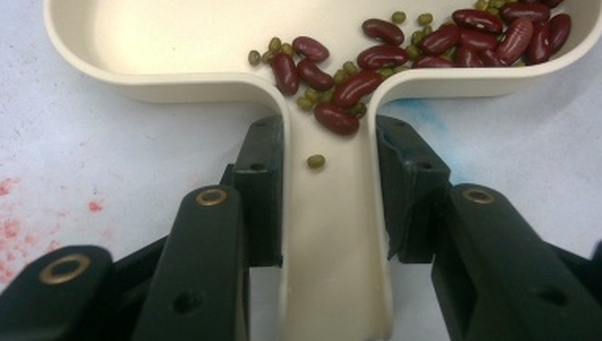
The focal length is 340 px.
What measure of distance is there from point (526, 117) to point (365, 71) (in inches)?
2.29

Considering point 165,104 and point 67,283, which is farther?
point 165,104

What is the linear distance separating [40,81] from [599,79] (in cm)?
19.8

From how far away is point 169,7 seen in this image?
12.1 cm

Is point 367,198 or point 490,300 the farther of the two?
point 367,198

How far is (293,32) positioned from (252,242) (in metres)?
0.08

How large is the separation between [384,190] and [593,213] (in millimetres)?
77

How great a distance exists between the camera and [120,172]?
116 millimetres

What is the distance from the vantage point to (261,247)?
68mm

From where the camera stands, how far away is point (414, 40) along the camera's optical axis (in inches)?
4.25

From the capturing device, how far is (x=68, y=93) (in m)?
0.12

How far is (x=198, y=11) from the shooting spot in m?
0.12

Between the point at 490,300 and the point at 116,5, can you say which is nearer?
the point at 490,300

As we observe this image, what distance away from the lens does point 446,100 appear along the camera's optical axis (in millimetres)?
115

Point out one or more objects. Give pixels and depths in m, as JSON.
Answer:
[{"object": "dustpan", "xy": [171, 26], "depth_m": 0.118}]

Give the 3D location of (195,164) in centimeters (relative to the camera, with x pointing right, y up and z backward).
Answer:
(-3.5, 0.2, -11.5)

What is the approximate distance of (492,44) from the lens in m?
0.10

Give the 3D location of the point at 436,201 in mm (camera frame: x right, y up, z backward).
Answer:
(26, -6, -65)
